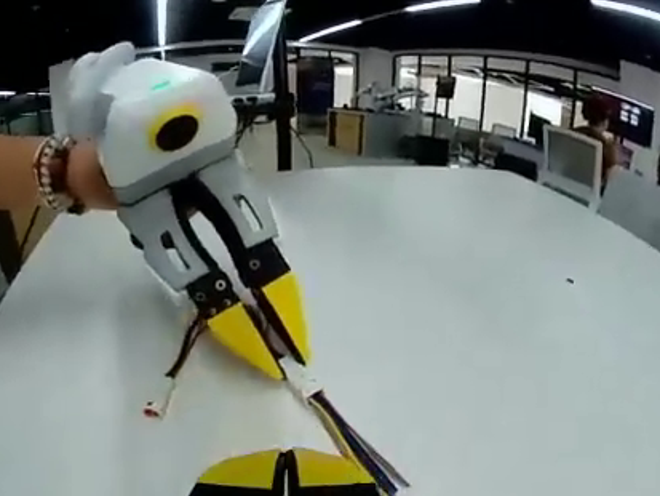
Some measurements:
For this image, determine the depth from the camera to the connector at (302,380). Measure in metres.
0.171 metres

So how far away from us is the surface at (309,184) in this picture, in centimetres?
57.6 centimetres

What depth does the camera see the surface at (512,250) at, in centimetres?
38.5 centimetres

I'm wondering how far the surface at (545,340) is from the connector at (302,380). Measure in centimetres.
20.0 centimetres

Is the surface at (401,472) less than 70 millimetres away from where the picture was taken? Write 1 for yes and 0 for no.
0

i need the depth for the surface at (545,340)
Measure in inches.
9.0 inches

